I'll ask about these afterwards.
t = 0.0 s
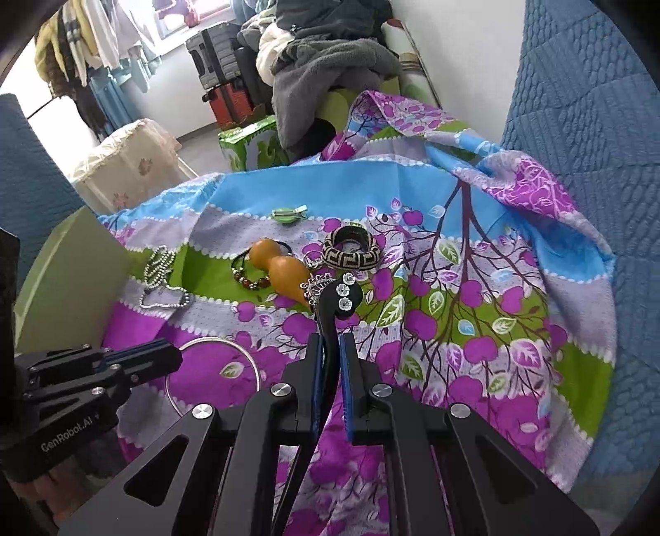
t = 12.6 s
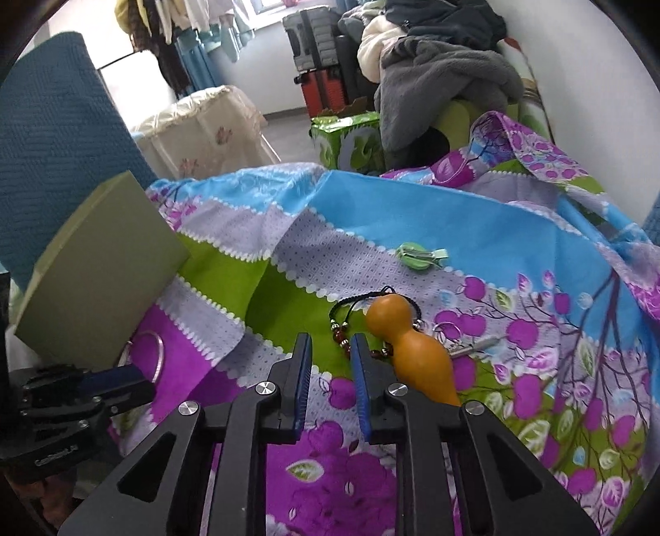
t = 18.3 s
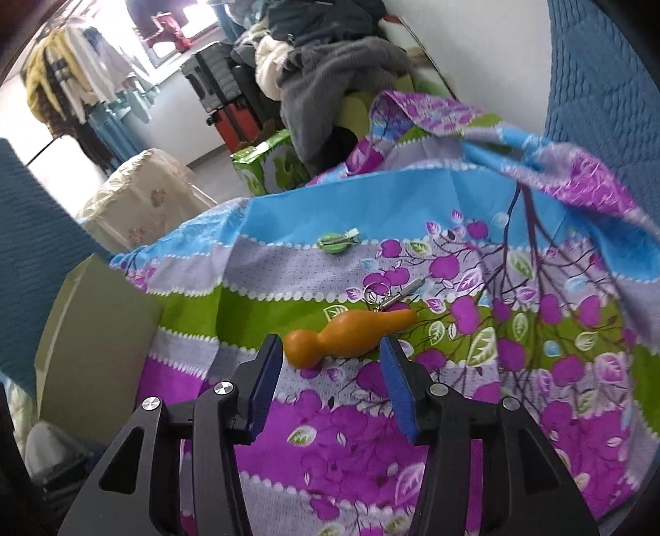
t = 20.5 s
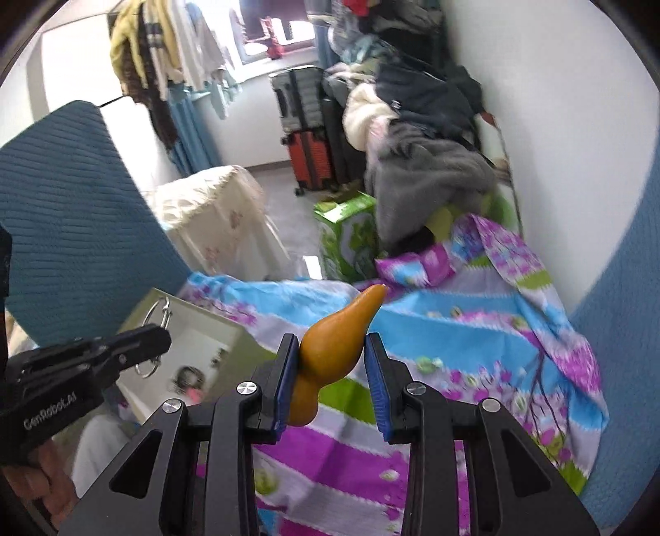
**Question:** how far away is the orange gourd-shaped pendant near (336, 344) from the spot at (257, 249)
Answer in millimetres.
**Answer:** 790 millimeters

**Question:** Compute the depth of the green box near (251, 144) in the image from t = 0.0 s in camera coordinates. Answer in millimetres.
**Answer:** 626 millimeters

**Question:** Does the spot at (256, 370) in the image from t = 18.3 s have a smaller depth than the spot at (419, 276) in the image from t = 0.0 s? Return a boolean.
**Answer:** true

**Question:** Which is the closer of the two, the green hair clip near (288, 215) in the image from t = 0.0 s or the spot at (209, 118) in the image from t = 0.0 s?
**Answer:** the green hair clip near (288, 215) in the image from t = 0.0 s

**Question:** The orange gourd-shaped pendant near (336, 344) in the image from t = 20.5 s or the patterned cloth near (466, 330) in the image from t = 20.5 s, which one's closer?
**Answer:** the orange gourd-shaped pendant

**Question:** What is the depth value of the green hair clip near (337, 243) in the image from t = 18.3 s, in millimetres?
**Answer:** 211 millimeters

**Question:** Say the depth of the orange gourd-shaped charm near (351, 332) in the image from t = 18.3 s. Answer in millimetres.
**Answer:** 148 millimeters

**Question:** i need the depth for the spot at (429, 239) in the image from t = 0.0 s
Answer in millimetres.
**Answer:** 213 millimeters

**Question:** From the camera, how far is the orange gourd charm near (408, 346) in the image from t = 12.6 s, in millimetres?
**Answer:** 119 millimeters

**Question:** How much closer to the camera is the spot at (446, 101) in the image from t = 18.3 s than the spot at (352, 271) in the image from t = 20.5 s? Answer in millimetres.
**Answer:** 530 millimeters

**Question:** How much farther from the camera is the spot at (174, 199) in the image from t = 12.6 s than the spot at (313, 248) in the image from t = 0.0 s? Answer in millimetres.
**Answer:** 125 millimeters

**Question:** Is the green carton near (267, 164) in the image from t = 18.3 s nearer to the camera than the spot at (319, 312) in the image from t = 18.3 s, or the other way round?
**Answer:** the spot at (319, 312) in the image from t = 18.3 s

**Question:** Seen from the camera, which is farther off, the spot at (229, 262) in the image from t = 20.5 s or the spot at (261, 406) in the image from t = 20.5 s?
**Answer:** the spot at (229, 262) in the image from t = 20.5 s

